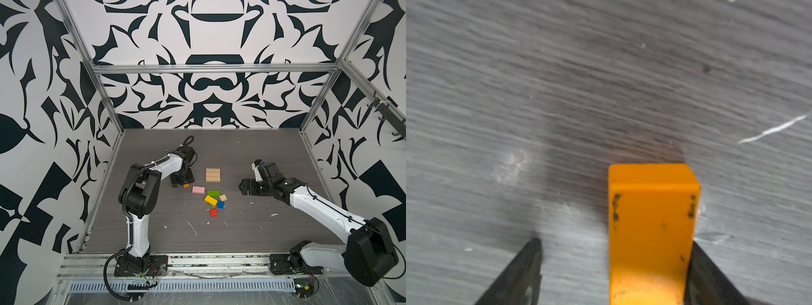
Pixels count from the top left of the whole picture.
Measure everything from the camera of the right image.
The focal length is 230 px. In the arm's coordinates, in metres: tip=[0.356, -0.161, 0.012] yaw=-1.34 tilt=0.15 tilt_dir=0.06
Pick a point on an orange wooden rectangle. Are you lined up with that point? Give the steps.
Orange wooden rectangle: at (651, 240)
Going straight down, the gripper lands at: (605, 256)
Gap right in the picture ≈ 0.015 m
Gap up in the picture ≈ 0.020 m
Picture right, in the arm's axes = (cos(yaw), sin(yaw)) = (cos(-1.34), sin(-1.34)) = (0.229, -0.973)
Picture up, in the arm's axes = (-sin(yaw), cos(yaw)) = (0.973, 0.229)
Move = gap right * picture right + gap up * picture up = 0.015 * (0.229, -0.973) + 0.020 * (0.973, 0.229) = (0.023, -0.010) m
Goal = tip + move = (0.356, -0.161) + (0.023, -0.010) = (0.379, -0.171) m
Length of the move = sqrt(0.023^2 + (-0.010)^2) = 0.025 m
Lined up (within 0.02 m)? 0.025 >= 0.02, so no
